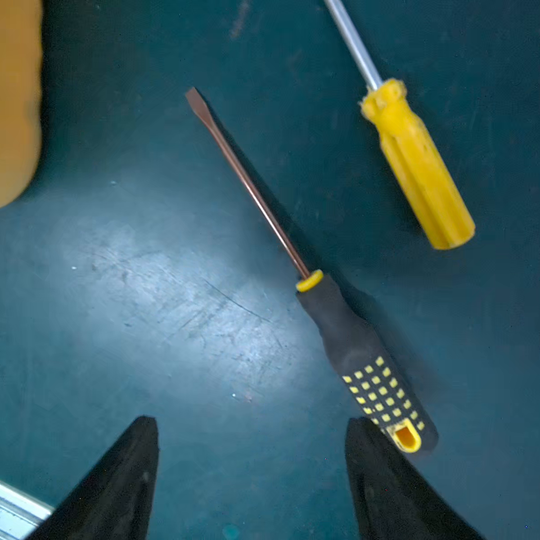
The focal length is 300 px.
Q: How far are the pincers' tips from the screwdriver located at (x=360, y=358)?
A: 0.069 meters
